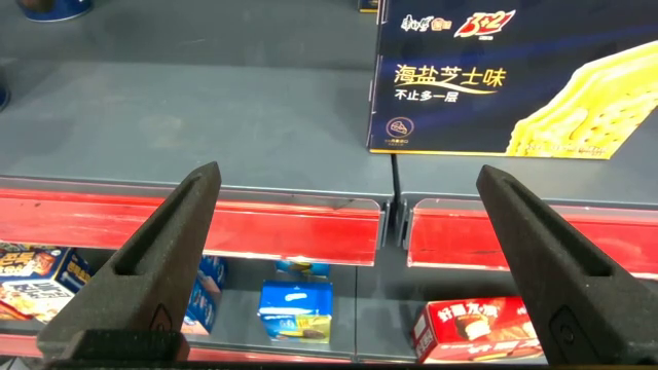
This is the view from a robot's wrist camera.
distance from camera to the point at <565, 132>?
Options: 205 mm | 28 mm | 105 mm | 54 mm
205 mm
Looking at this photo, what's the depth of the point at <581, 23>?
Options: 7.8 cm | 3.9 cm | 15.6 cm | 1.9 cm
15.6 cm
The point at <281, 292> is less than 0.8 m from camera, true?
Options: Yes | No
Yes
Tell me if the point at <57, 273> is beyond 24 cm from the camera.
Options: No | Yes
Yes
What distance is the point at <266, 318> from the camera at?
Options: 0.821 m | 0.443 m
0.443 m
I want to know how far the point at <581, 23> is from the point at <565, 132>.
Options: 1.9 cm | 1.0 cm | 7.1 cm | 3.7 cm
7.1 cm
